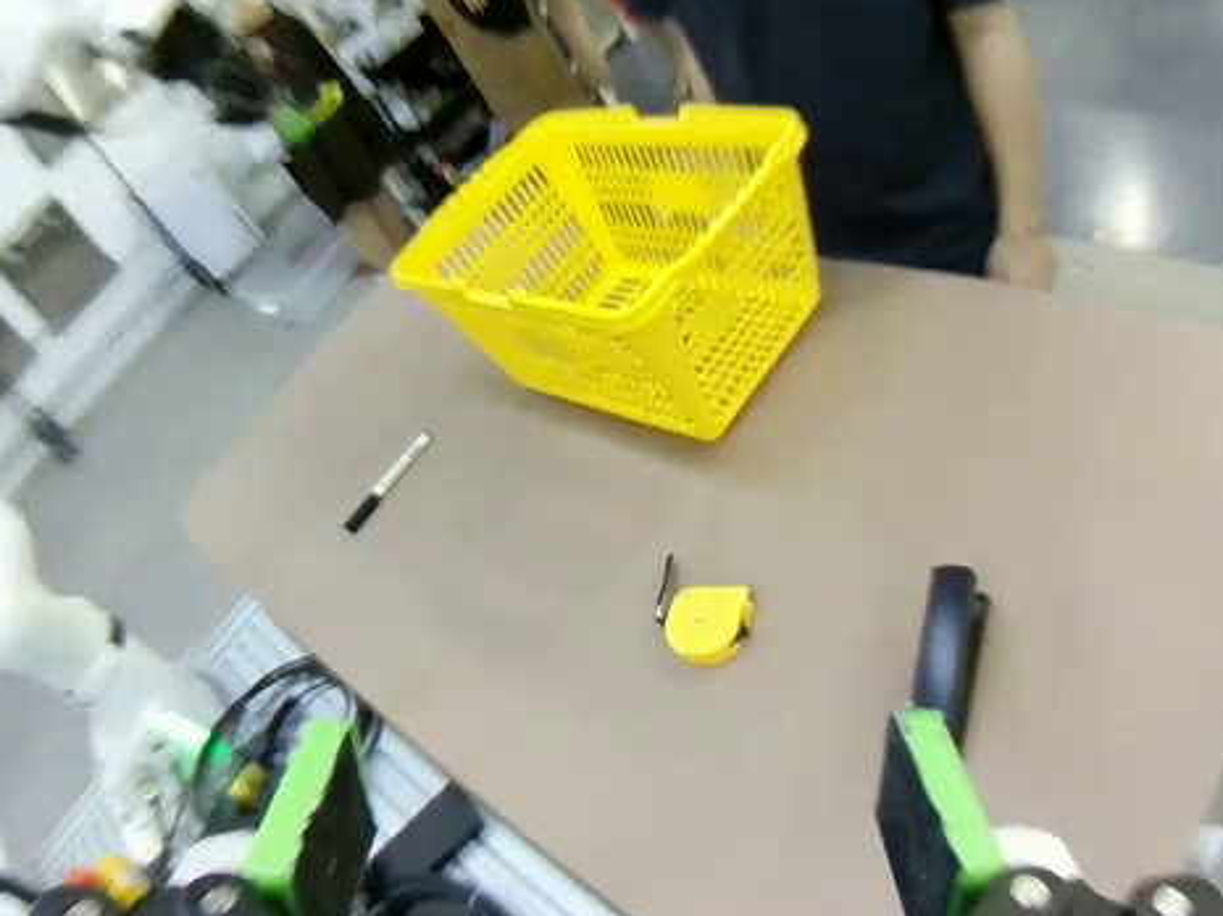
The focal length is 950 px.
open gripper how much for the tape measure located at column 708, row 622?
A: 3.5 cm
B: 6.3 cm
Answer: B
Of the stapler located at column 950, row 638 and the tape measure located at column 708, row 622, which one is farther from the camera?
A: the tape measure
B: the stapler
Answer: A
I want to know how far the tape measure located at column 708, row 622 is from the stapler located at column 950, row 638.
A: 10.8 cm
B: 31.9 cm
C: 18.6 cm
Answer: C
